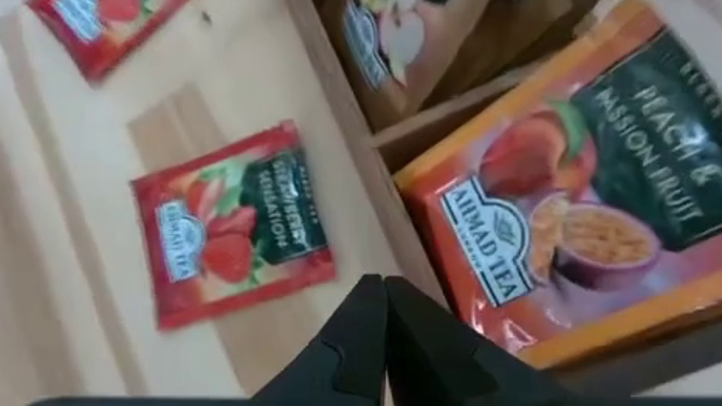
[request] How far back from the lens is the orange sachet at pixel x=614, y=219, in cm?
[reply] 12.4 centimetres
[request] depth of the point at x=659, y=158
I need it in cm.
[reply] 12.0 centimetres
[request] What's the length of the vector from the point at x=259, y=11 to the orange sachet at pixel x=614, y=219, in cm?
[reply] 16.6 centimetres
